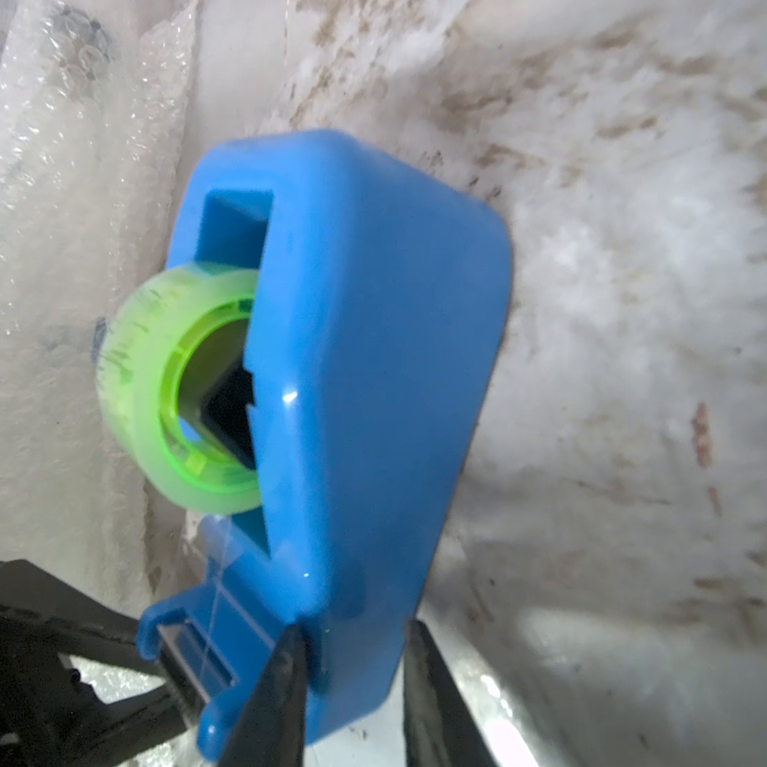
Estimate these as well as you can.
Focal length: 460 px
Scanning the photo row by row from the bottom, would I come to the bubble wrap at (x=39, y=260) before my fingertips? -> no
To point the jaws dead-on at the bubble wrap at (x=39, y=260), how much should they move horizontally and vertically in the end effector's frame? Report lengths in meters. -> 0.127m left and 0.047m up
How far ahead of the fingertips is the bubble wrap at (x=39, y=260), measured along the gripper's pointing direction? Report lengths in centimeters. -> about 12.1cm
